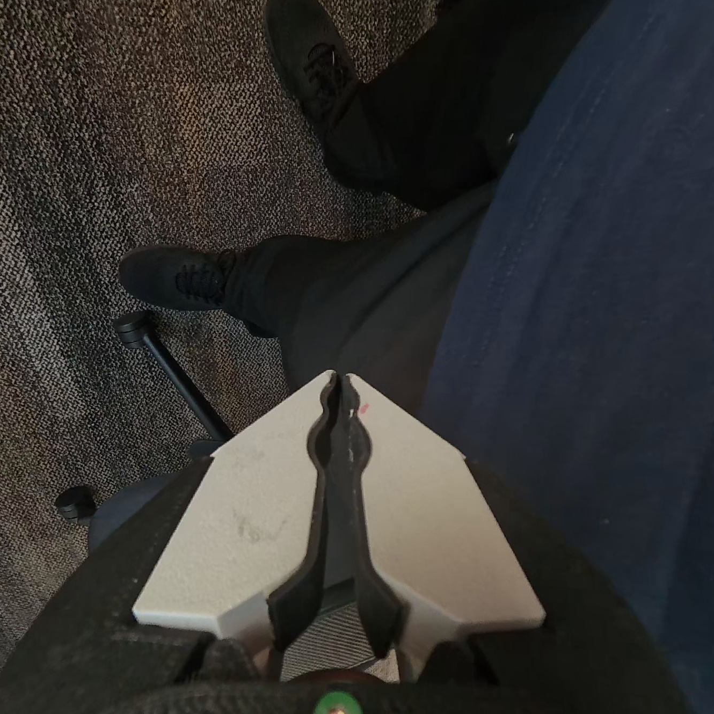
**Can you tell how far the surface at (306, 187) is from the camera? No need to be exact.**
Maybe 0.84m.

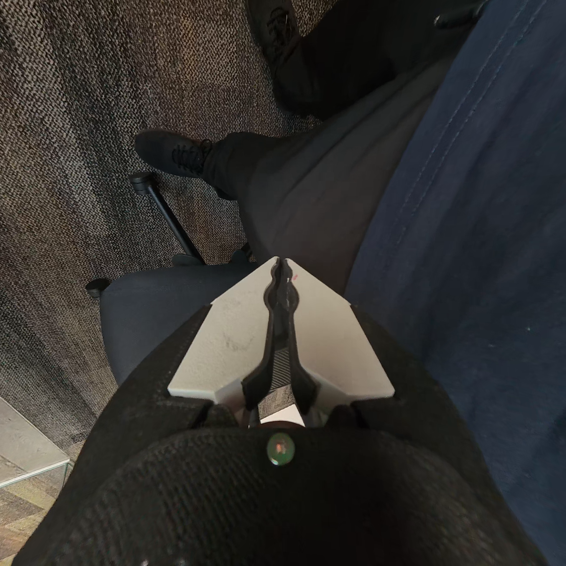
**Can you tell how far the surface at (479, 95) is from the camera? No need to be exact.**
Maybe 0.09m.

